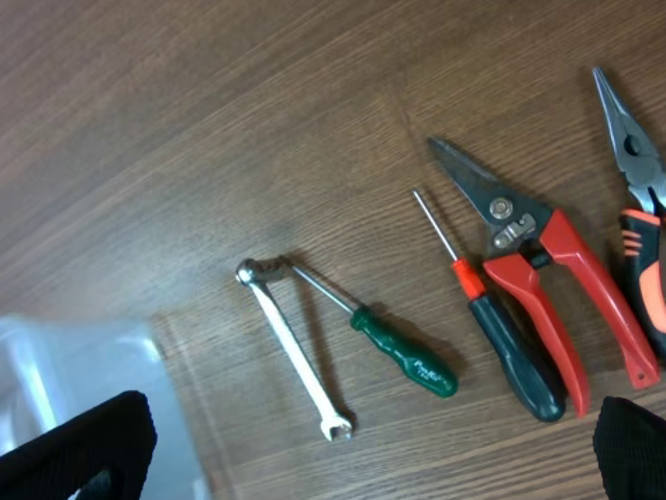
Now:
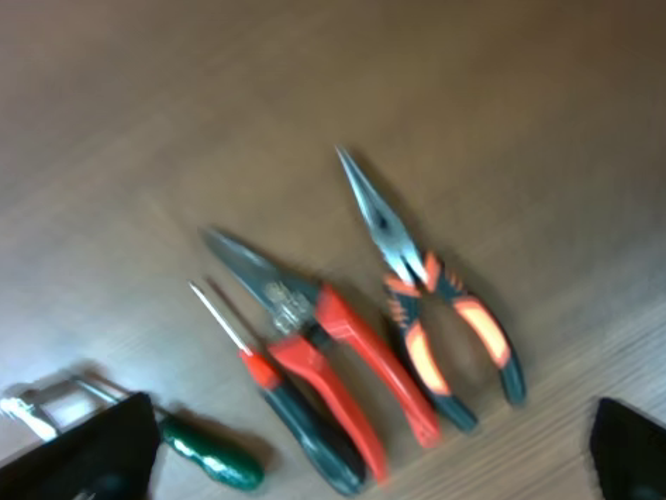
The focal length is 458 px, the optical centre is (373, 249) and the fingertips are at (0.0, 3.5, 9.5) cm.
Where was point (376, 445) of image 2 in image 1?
[583, 378]
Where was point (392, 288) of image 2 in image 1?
[630, 219]
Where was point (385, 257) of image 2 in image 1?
[629, 186]
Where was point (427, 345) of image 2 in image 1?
[660, 285]
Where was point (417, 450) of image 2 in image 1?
[625, 389]
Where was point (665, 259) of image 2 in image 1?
out of view
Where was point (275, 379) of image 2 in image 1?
[486, 295]
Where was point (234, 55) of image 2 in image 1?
out of view
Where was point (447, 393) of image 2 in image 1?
out of view
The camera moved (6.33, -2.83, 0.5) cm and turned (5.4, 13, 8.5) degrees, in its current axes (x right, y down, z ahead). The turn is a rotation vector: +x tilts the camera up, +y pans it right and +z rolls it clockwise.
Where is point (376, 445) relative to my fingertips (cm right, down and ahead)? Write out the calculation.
In image 1: (583, 378)
Lens distortion: small
Corrected for the turn = (583, 378) rotated by (-5.4, -13, -8.5) degrees = (490, 390)
Shift in x = 490 - 376 = 114 px
Pixels from centre = 490 - 373 = 117 px
Depth = (focal length * move right - pixels from centre * move ahead) / shift = (458 * 6.33 - 117 * 0.5) / 114 = (2899.14 - 58.5) / 114 = 2840.64 / 114 = 24.9 cm
Right of the camera = (x - centre x) * depth / focal length = (376 - 373) * 24.9 / 458 = 0.2 cm
Down from the camera = (y - centre y) * depth / focal length = (445 - 249) * 24.9 / 458 = 10.7 cm
From the fingertips = (right, down, depth) - fingertips = (0.2, 10.7, 24.9) - (0.0, 3.5, 9.5) = (0.2, 7.2, 15.4) cm
Is that point where the fingertips would close? no
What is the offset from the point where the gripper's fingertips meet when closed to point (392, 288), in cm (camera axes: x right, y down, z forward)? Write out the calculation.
In image 1: (630, 219)
Lens distortion: small
Corrected for the turn = (630, 219) rotated by (-5.4, -13, -8.5) degrees = (503, 236)
Shift in x = 503 - 392 = 111 px
Pixels from centre = 503 - 373 = 130 px
Depth = (focal length * move right - pixels from centre * move ahead) / shift = (458 * 6.33 - 130 * 0.5) / 111 = (2899.14 - 65) / 111 = 2834.14 / 111 = 25.5 cm
Right of the camera = (x - centre x) * depth / focal length = (392 - 373) * 25.5 / 458 = 1.1 cm
Down from the camera = (y - centre y) * depth / focal length = (288 - 249) * 25.5 / 458 = 2.2 cm
From the fingertips = (right, down, depth) - fingertips = (1.1, 2.2, 25.5) - (0.0, 3.5, 9.5) = (1.1, -1.3, 16.0) cm
Is that point where the fingertips would close? no
